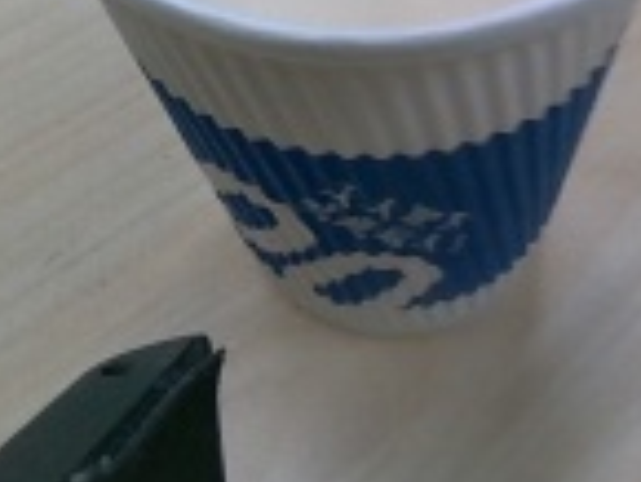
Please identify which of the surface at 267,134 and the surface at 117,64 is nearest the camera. surface at 267,134
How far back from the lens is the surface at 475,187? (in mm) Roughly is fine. 131
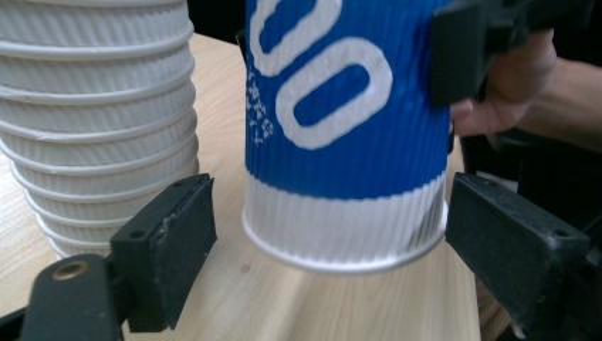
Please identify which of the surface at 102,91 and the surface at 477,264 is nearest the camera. surface at 477,264
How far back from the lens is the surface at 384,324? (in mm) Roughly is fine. 186
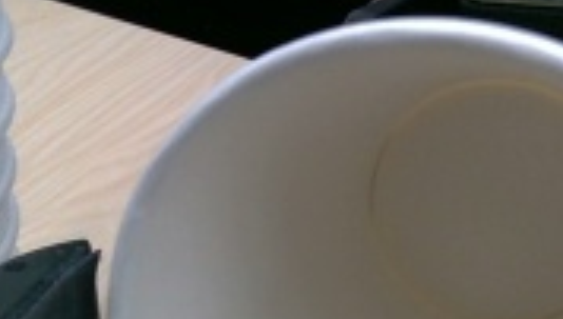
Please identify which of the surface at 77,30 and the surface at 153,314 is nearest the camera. surface at 153,314
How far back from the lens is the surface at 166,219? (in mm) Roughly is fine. 77
